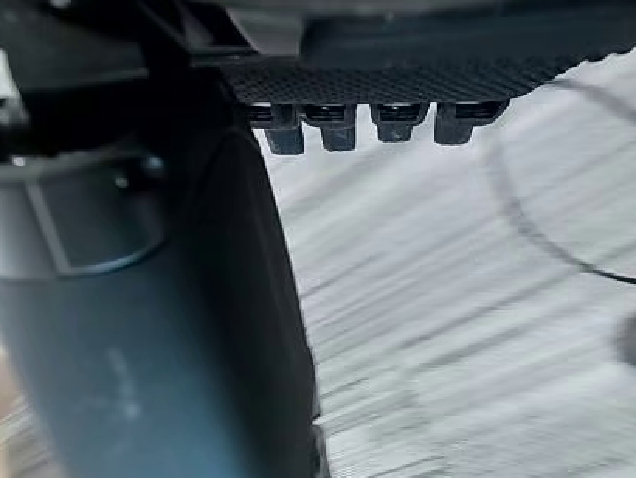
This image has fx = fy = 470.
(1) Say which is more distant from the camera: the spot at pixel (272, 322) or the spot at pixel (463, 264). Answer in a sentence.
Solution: The spot at pixel (463, 264) lies farther out.
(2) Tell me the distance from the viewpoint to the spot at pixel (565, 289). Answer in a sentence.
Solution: It's about 528 mm away.
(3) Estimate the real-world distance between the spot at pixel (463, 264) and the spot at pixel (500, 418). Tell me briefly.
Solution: About 198 mm apart.
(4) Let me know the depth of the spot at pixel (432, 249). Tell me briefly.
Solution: 630 mm or so.
